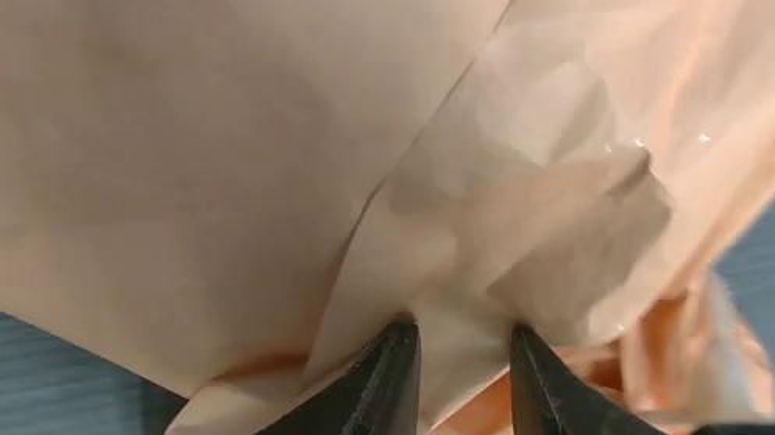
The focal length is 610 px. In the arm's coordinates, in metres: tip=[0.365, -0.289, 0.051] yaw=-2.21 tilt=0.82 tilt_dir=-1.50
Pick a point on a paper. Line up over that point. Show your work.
Paper: pixel (284, 117)
Spot straight below the gripper: (461, 340)
Offset right in the picture ≈ -0.033 m
Offset up in the picture ≈ 0.054 m
Picture right, in the arm's axes = (cos(yaw), sin(yaw)) = (cos(-2.21), sin(-2.21)) = (-0.597, -0.803)
Picture up, in the arm's axes = (-sin(yaw), cos(yaw)) = (0.803, -0.597)
Move = offset right · picture right + offset up · picture up = -0.033 · (-0.597, -0.803) + 0.054 · (0.803, -0.597) = (0.063, -0.006) m
Goal = tip + move = (0.365, -0.289) + (0.063, -0.006) = (0.428, -0.295) m
Distance to move = √(0.063² + (-0.006)²) = 0.063 m
Lined up to begin with (within 0.02 m)? 0.063 ≥ 0.02, so no
